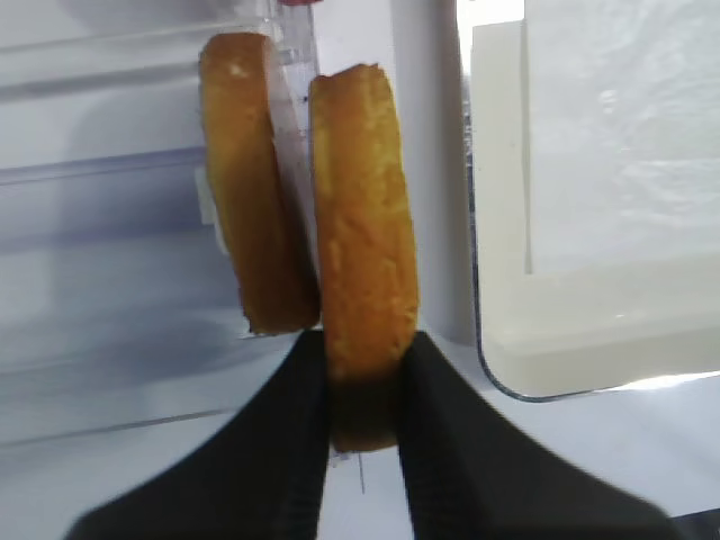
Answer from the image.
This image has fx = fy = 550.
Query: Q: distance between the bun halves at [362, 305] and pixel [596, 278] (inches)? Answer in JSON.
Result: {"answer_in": 7.5}
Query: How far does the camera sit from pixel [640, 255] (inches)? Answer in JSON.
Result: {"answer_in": 10.1}
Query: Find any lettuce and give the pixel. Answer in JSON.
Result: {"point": null}
